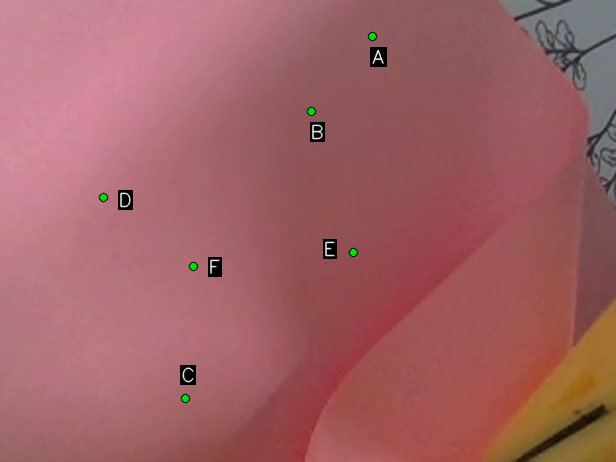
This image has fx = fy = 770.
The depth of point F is nine centimetres.
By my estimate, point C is nine centimetres from the camera.
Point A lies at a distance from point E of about three centimetres.
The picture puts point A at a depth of ten centimetres.
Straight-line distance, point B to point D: three centimetres.
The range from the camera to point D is nine centimetres.
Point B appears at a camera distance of ten centimetres.
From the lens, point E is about ten centimetres away.
